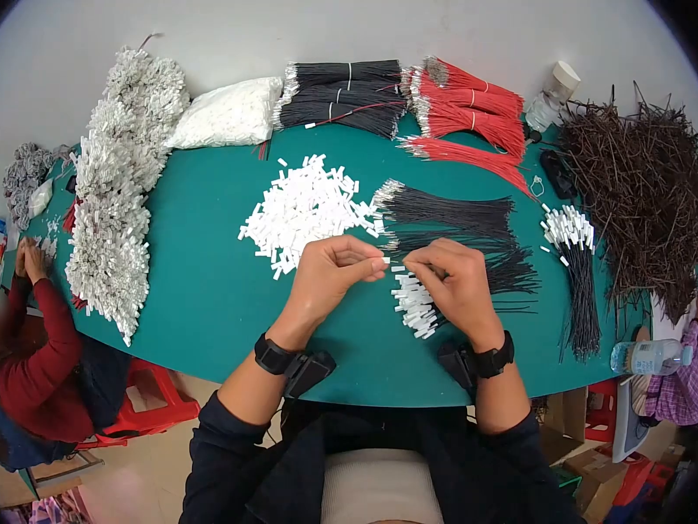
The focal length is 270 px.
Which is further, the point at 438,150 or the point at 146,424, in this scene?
the point at 146,424

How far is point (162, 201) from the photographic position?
42.1cm

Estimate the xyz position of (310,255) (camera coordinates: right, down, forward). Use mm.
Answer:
(-42, -7, 297)

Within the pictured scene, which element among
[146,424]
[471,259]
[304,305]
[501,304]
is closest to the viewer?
[471,259]

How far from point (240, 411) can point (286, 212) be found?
289 millimetres

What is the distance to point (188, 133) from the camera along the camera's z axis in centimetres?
41.5

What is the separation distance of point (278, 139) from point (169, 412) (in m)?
1.144

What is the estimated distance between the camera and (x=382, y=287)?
37.1 cm

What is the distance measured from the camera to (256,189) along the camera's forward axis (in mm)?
412

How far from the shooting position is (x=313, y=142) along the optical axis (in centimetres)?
43.7

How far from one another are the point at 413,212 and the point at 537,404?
1.164 metres

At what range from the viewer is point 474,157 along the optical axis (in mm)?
417

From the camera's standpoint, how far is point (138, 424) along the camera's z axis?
2.063 feet

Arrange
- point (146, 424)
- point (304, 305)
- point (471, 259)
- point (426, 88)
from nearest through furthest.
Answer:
1. point (471, 259)
2. point (304, 305)
3. point (426, 88)
4. point (146, 424)

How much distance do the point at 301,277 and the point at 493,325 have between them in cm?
22.3

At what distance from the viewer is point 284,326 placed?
0.918 ft

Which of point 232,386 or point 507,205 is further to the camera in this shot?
point 507,205

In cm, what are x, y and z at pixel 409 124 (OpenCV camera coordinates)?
(11.3, -25.0, 43.8)

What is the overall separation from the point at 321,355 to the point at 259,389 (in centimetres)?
8.8

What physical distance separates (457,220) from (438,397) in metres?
0.266

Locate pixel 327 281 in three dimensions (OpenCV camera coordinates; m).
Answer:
(-0.022, 0.021, 0.287)

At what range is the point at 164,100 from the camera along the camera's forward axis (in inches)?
14.83

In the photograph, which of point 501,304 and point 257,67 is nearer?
point 501,304
